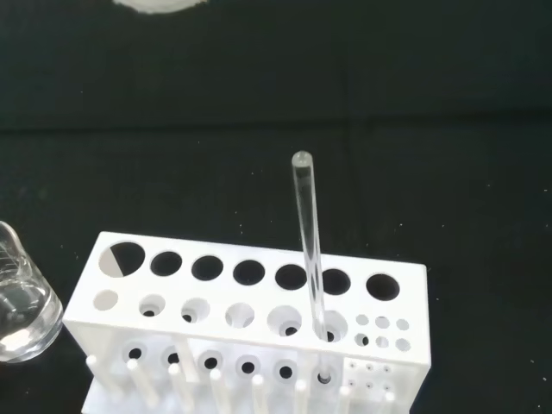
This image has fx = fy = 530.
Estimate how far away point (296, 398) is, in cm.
33.3
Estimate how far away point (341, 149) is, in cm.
54.5
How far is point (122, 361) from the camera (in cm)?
39.5
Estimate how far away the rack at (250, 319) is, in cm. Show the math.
Actual size ≈ 22.6 cm
Edges: (64, 323), (429, 323)
Size in the image = 429 - 64 = 365 px
Distance from the camera = focal length × actual size / size in the image = 530 × 22.6 / 365 = 32.8 cm
